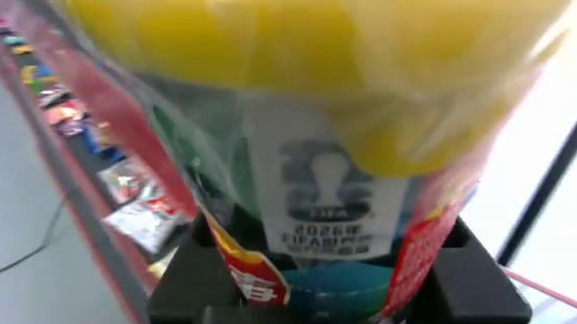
Prompt: Please tell me the depth of the spot at (x=189, y=309) as seen from the camera. Answer in mm. Just the number.
Response: 73

Prompt: Please tell me the depth of the spot at (x=181, y=298) as seen from the camera. Answer in mm. Just the number.
Response: 75

Prompt: Please tell me the depth of the spot at (x=256, y=281) as seen from the camera. Answer in mm. Just the number.
Response: 69

